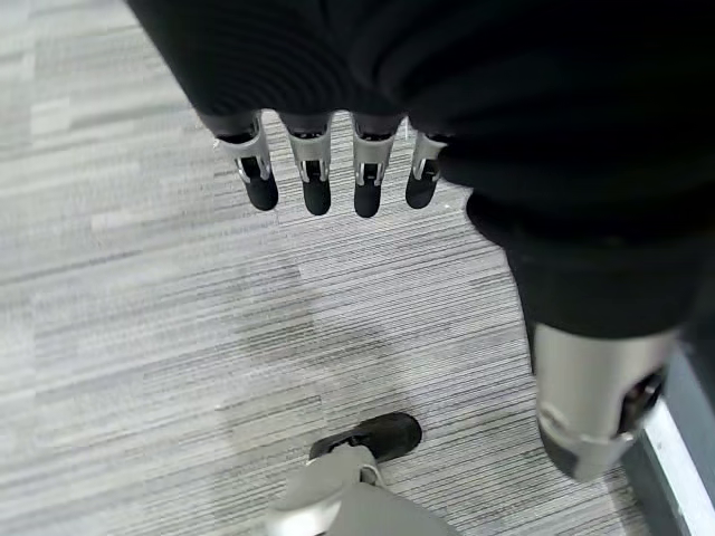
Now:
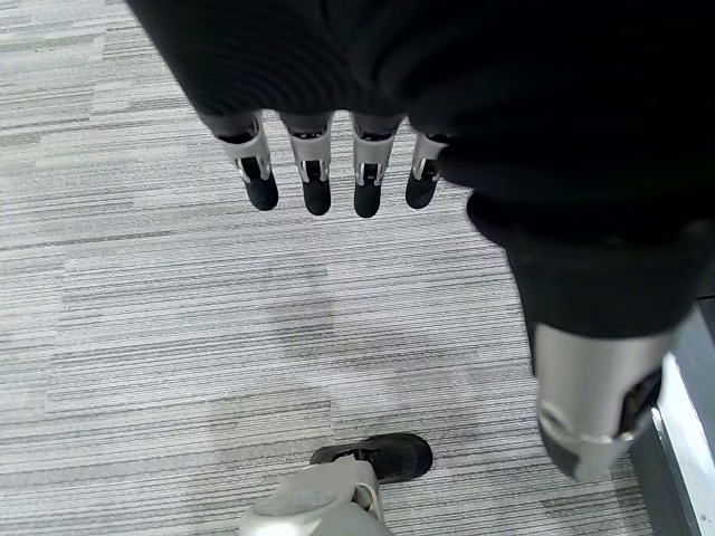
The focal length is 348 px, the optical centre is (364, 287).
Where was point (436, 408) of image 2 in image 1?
[418, 385]
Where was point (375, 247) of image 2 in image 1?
[343, 242]
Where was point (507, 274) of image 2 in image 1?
[469, 251]
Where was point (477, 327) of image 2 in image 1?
[446, 306]
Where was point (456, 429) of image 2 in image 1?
[439, 401]
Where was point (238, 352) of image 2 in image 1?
[224, 362]
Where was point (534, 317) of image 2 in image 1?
on the gripper
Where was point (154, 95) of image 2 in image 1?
[93, 112]
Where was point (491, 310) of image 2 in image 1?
[457, 288]
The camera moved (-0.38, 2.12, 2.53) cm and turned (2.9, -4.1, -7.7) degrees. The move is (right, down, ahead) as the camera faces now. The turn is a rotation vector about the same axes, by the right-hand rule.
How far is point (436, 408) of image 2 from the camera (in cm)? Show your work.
In image 1: (418, 385)
Lens distortion: small
Without the rotation = (418, 385) rotated by (-2.9, 4.1, 7.7) degrees = (430, 414)
Shift in x = 430 − 436 = -6 px, too small to triangulate
Depth ≈ 56.4 cm
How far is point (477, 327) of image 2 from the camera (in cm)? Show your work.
In image 1: (446, 306)
Lens distortion: small
Without the rotation = (446, 306) rotated by (-2.9, 4.1, 7.7) degrees = (469, 337)
Shift in y = 337 − 327 = 10 px
Pixels from centre = 337 − 287 = 50 px
Depth = (focal length × move down − pixels from centre × move ahead) / shift = (348 × 2.12 − 50 × 2.53) / 10 = (737.76 − 126.5) / 10 = 611.26 / 10 = 61.1 cm
